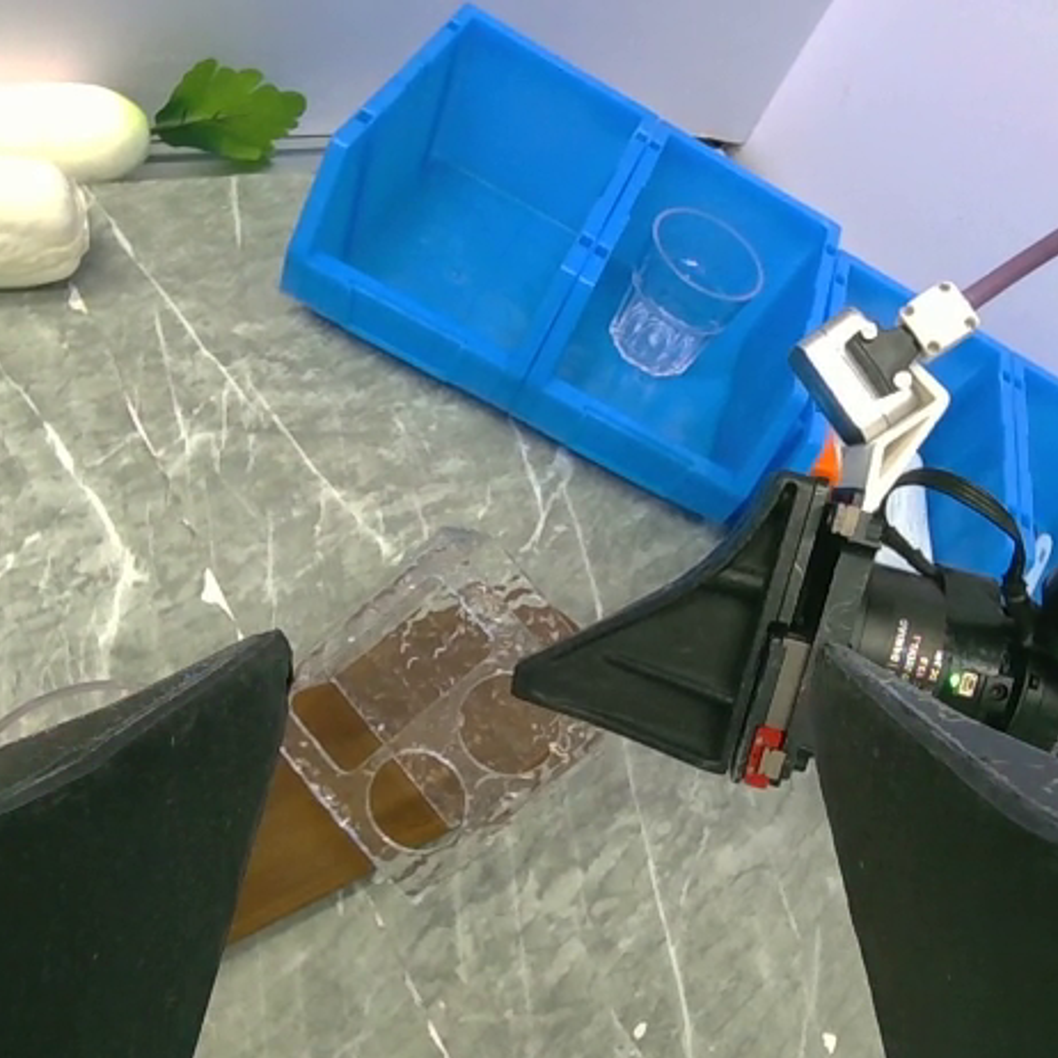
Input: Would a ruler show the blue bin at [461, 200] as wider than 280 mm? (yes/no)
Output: no
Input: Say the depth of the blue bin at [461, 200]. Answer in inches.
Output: Depth: 26 in.
